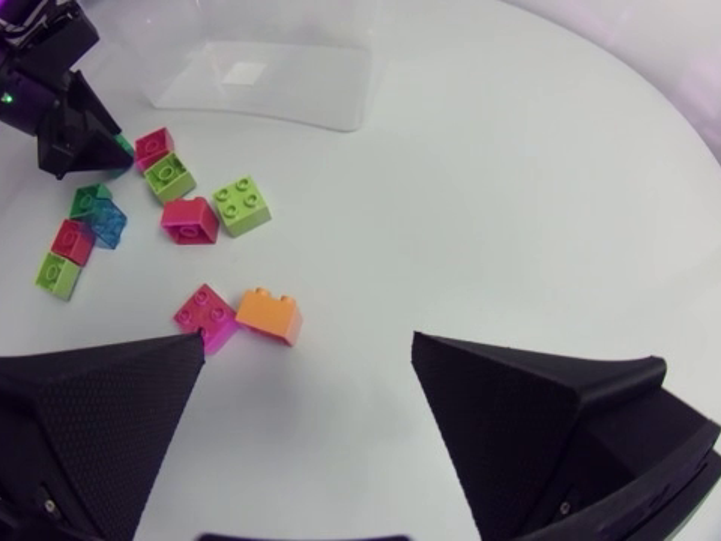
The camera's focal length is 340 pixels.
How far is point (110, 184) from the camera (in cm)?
28.1
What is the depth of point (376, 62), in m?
0.318
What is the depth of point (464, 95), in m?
0.291
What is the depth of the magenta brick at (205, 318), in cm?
21.2
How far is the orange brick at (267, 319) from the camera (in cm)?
18.2
